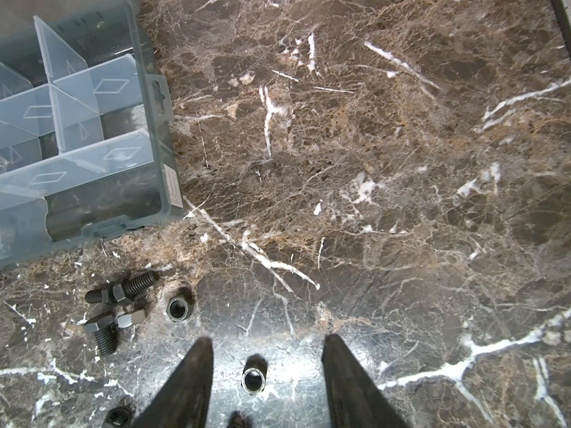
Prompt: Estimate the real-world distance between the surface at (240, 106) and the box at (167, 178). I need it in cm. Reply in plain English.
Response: The vector from the surface at (240, 106) to the box at (167, 178) has a length of 10.4 centimeters.

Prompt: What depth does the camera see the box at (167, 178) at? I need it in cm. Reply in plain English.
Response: The camera is separated from the box at (167, 178) by 19.7 centimeters.

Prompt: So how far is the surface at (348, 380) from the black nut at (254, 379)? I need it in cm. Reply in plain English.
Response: Between the surface at (348, 380) and the black nut at (254, 379), the distance is 17.0 centimeters.

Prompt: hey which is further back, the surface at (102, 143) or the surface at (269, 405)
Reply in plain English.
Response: Between the surface at (102, 143) and the surface at (269, 405), the one lying at greater depth is the surface at (269, 405).

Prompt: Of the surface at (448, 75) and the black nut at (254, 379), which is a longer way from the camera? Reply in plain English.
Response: Given the surface at (448, 75) and the black nut at (254, 379), the farther one from the lens is the surface at (448, 75).

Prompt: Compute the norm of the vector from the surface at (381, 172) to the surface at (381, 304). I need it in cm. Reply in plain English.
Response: Straight-line distance, the surface at (381, 172) to the surface at (381, 304): 11.3 centimeters.

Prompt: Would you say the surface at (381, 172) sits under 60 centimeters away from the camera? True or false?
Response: true

